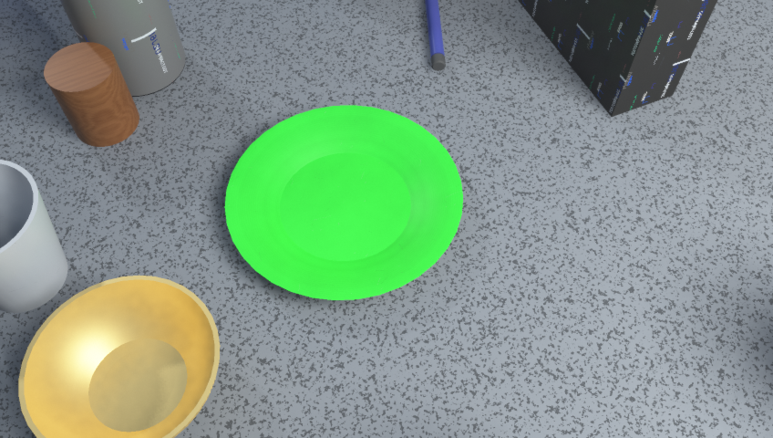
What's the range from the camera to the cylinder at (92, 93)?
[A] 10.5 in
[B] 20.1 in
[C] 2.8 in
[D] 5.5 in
[B]
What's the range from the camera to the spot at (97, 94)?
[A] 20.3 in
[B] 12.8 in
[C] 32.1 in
[A]
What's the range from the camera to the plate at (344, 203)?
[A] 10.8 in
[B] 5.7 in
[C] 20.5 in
[C]
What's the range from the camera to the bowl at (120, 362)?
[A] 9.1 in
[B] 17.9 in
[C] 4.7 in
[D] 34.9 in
[B]
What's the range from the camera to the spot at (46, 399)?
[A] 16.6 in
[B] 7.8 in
[A]
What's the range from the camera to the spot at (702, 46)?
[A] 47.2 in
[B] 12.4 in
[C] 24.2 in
[C]
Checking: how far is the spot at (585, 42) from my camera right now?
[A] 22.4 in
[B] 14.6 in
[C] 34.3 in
[A]
